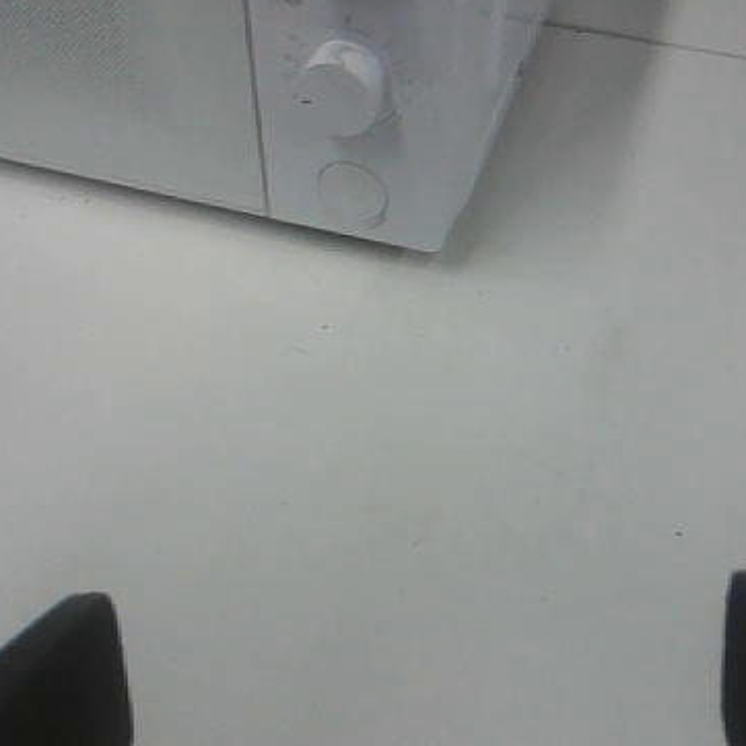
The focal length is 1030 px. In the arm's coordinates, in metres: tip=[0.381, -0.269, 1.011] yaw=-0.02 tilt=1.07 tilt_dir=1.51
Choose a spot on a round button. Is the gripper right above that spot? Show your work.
Round button: at (351, 194)
Spot straight below the gripper: below the image
Error right in the image ≈ -0.003 m
Error up in the image ≈ 0.336 m
Image right, in the arm's axes = (cos(yaw), sin(yaw)) = (cos(-0.02), sin(-0.02)) = (1.000, -0.020)
Image up, in the arm's axes = (-sin(yaw), cos(yaw)) = (0.020, 1.000)
Move = error right × image right + error up × image up = -0.003 × (1.000, -0.020) + 0.336 × (0.020, 1.000) = (0.004, 0.336) m
Goal = tip + move = (0.381, -0.269) + (0.004, 0.336) = (0.385, 0.067) m
Distance to move = √(0.004² + 0.336²) = 0.336 m
Lined up (within 0.02 m)? 0.336 ≥ 0.02, so no
